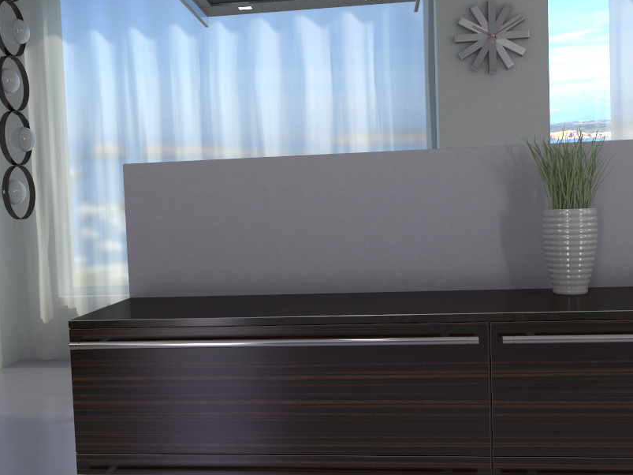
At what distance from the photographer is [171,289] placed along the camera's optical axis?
2.30m

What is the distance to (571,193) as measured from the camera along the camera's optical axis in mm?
2030

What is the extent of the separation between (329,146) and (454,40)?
1.14m

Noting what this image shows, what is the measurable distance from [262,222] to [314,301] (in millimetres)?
345

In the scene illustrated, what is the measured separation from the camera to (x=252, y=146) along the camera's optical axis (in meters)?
5.23

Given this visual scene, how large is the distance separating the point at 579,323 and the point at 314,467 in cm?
76

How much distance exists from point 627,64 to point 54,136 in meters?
4.24

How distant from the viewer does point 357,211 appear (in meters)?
2.24

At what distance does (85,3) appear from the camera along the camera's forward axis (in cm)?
532

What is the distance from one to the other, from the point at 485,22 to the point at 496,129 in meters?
0.73

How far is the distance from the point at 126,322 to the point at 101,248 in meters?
3.74

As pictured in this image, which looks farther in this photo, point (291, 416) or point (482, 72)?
point (482, 72)

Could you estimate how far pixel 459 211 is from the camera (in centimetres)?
221

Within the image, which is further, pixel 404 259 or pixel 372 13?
pixel 372 13

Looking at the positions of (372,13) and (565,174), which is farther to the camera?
(372,13)

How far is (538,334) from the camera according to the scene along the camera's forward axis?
1.74m

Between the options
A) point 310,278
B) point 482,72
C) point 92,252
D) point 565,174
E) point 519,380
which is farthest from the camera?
point 92,252

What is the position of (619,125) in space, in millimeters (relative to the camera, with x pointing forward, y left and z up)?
(5018, -2131, 783)

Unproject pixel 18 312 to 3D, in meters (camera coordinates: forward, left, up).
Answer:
(5.53, 2.40, -0.60)

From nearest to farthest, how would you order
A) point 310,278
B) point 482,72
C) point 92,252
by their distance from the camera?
point 310,278
point 482,72
point 92,252

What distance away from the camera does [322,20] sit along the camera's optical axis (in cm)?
510

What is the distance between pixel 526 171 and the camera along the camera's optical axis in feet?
7.18

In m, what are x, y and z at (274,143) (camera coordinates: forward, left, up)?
(5.19, 0.31, 0.69)
